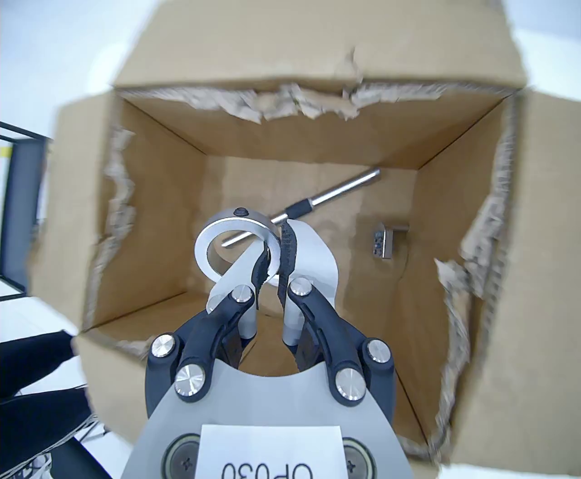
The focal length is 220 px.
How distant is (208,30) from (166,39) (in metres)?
0.040

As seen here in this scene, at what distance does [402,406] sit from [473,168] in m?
0.187

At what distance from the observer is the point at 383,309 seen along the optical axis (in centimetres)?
26.7

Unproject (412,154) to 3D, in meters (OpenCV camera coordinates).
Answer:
(0.138, -0.079, 0.213)

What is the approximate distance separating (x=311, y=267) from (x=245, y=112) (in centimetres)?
14.0

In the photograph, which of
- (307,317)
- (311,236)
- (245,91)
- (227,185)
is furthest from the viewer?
(227,185)

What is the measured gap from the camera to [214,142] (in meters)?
0.270

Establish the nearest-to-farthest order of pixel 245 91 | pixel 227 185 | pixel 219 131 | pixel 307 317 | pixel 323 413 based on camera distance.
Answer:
pixel 323 413, pixel 307 317, pixel 245 91, pixel 219 131, pixel 227 185

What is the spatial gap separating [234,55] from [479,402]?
0.904 feet

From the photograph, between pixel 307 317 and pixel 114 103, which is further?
pixel 114 103

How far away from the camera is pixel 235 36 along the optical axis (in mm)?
154

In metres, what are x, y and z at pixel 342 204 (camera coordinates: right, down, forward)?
(0.083, -0.036, 0.282)

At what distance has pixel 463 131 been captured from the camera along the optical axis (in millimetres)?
151

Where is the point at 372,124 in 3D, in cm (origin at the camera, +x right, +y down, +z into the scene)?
(7.5, -8.6, 16.7)

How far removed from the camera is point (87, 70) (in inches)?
15.84

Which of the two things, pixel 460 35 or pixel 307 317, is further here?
pixel 460 35

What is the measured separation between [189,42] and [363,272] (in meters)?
0.293

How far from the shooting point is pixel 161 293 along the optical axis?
11.05 inches

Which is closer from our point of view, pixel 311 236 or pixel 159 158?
pixel 311 236

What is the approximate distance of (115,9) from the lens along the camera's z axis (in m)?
0.394

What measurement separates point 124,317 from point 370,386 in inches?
10.25

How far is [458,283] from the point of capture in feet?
0.417

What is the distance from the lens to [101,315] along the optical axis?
0.206 meters
